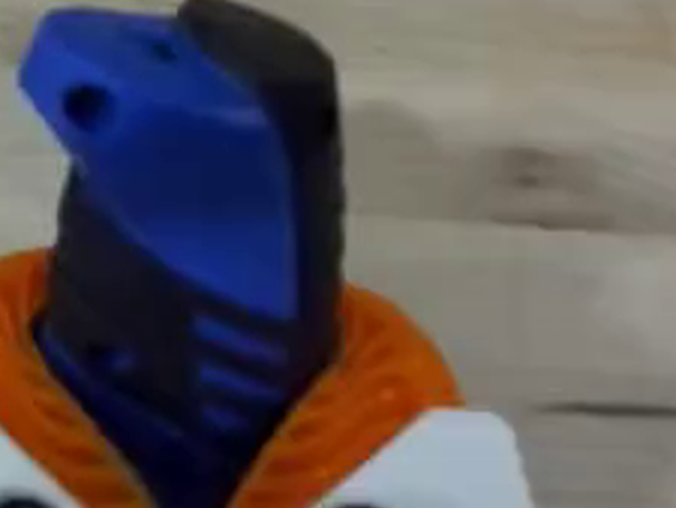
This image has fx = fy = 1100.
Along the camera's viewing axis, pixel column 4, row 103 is 36.9 centimetres out.
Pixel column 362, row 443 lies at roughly 14.6 centimetres from the camera.
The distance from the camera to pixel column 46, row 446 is 13.9 centimetres.
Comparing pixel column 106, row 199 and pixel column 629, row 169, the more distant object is pixel column 629, row 169.
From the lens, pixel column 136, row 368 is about 16.4 centimetres away.
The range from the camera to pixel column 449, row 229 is 37.9 centimetres.
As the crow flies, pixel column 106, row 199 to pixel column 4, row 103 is 22.8 centimetres.
